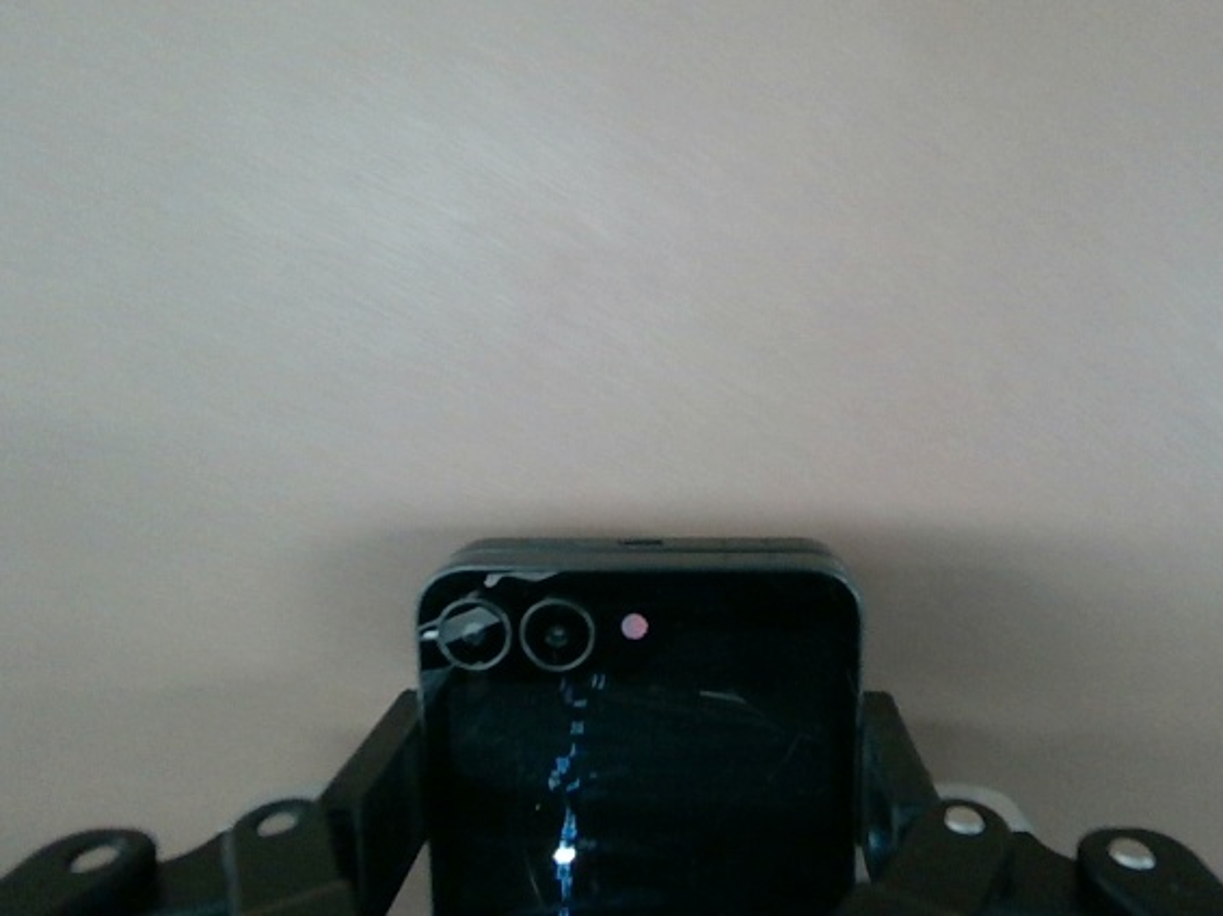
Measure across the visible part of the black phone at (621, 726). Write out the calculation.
Real size ≈ 7.0 cm
Endpoints: (424, 726), (858, 726)
Apparent size = 858 - 424 = 434 px
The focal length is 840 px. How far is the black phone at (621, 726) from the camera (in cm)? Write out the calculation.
Depth = focal length · real size / apparent size = 840 · 7.0 / 434 = 13.5 cm
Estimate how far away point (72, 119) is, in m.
0.172
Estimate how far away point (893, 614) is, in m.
0.177
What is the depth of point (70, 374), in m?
0.173
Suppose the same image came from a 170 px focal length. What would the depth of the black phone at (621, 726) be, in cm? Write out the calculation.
Depth = focal length · real size / apparent size = 170 · 7.0 / 434 = 2.7 cm
